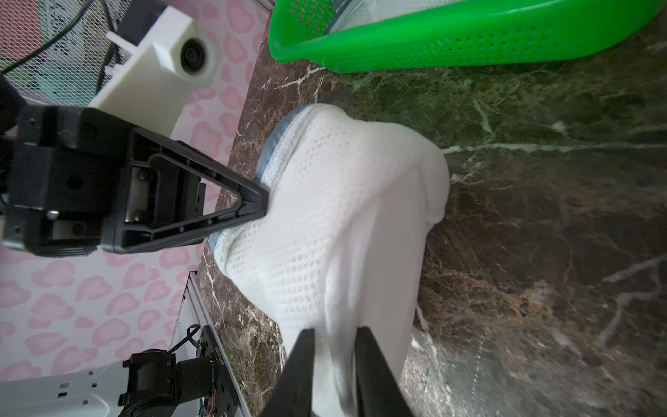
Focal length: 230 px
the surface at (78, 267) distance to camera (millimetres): 536
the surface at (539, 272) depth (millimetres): 157
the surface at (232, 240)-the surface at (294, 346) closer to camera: surface at (294, 346)
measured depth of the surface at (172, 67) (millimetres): 144
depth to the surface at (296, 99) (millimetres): 426
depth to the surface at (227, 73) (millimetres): 616
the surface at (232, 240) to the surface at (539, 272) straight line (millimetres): 204
